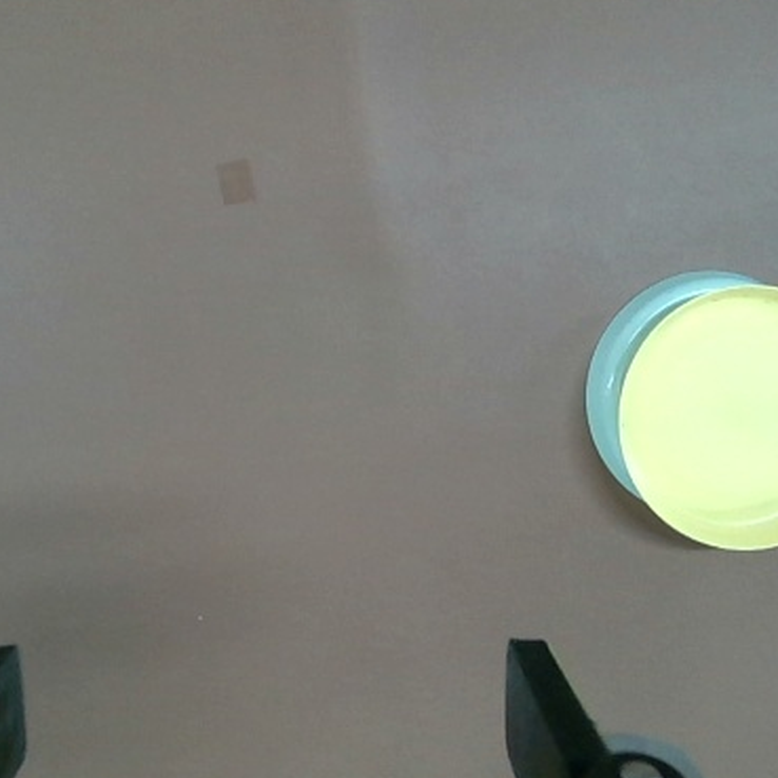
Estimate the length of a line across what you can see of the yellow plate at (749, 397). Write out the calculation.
Actual size ≈ 17.7 cm
Edge pixels: (749, 287), (749, 549)
Apparent size = 549 - 287 = 262 px
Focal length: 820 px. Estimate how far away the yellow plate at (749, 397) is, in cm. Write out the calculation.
Depth = focal length · actual size / apparent size = 820 · 17.7 / 262 = 55.4 cm
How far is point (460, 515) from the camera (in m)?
0.598
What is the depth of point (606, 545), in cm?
60.0
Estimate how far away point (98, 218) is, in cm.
58.9
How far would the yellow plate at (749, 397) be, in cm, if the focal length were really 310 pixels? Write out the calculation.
Depth = focal length · actual size / apparent size = 310 · 17.7 / 262 = 20.9 cm
